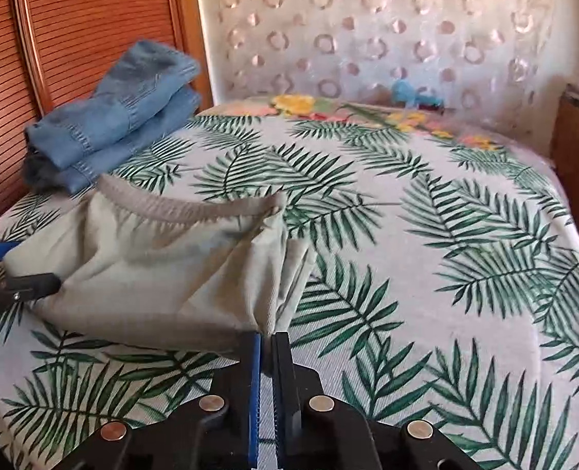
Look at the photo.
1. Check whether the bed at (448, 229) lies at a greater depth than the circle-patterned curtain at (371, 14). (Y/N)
N.
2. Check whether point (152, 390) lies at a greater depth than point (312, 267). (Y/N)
N.
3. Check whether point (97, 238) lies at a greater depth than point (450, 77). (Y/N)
N.
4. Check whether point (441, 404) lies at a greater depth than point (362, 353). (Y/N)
N.
